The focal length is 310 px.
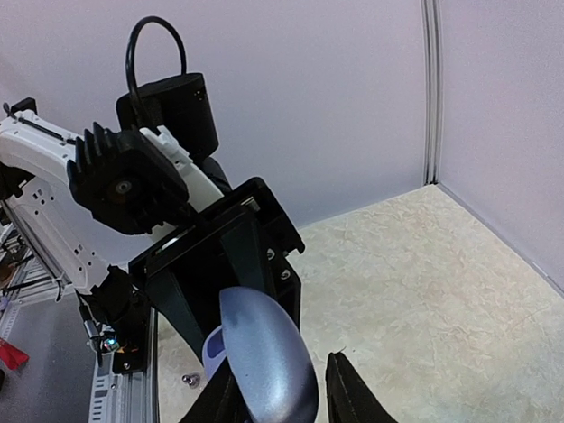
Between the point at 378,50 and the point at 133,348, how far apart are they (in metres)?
0.757

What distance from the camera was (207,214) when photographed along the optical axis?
0.570ft

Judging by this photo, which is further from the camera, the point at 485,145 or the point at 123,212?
the point at 485,145

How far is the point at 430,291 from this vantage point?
0.480 metres

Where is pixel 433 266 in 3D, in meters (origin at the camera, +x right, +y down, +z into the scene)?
(0.284, 0.103, 0.523)

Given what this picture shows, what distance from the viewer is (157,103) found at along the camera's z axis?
184mm

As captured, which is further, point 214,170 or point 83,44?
point 83,44

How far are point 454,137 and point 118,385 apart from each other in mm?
866

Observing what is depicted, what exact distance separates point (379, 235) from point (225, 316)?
0.571 m

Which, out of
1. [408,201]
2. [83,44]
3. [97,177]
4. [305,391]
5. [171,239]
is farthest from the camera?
[408,201]

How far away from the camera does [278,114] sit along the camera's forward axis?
597 mm

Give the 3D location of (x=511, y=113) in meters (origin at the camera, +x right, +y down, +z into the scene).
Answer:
(0.427, -0.182, 0.442)

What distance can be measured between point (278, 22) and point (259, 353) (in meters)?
0.574

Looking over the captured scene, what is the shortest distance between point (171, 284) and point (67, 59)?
0.549 metres

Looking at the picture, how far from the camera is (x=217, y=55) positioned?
0.507 metres

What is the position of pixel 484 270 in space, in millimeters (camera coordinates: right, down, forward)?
(378, 110, 484)

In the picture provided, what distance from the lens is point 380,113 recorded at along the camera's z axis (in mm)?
649

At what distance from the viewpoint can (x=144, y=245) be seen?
0.693 m

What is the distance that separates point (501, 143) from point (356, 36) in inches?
14.28

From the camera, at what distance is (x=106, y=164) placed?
0.326 feet

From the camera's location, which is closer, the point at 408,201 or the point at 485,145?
the point at 485,145

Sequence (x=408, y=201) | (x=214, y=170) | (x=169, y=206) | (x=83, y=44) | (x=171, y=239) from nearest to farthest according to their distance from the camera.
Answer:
(x=169, y=206) < (x=171, y=239) < (x=214, y=170) < (x=83, y=44) < (x=408, y=201)

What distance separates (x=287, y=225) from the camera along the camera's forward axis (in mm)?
191
